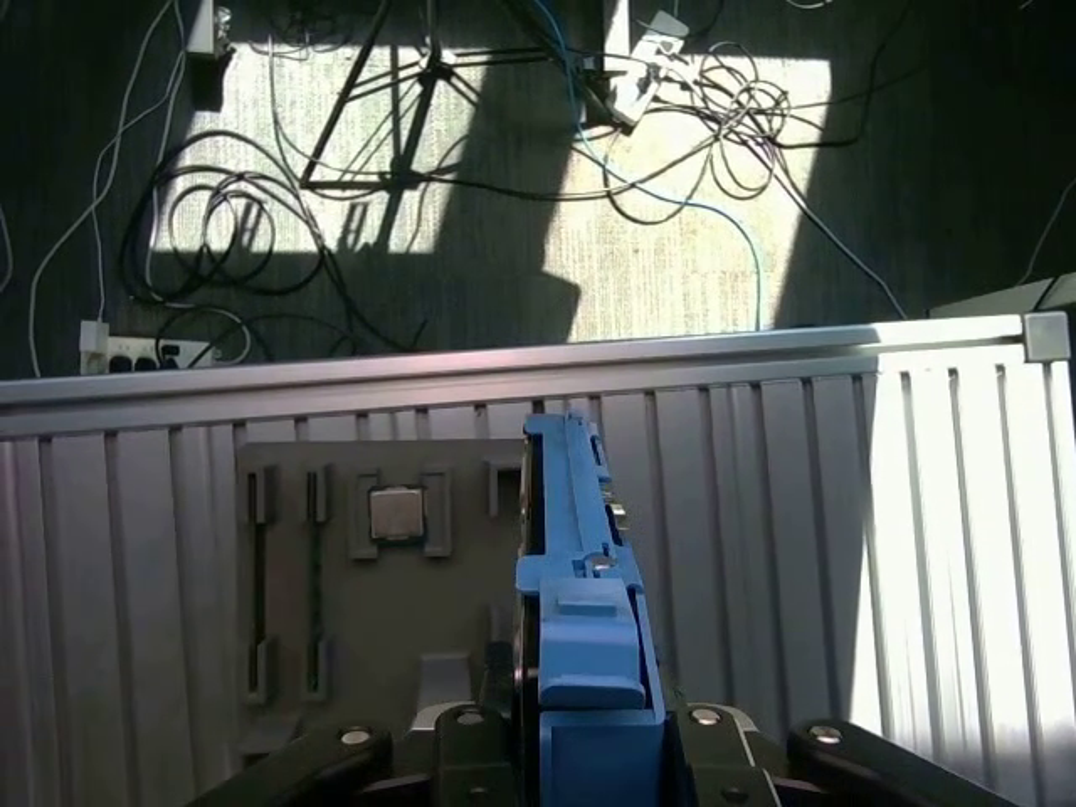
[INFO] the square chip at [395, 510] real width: 3.4 cm
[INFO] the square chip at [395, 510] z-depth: 42.7 cm
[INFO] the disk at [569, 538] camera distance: 14.9 cm
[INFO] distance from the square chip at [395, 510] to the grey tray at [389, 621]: 7.4 cm
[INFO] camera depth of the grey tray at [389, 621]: 43.3 cm
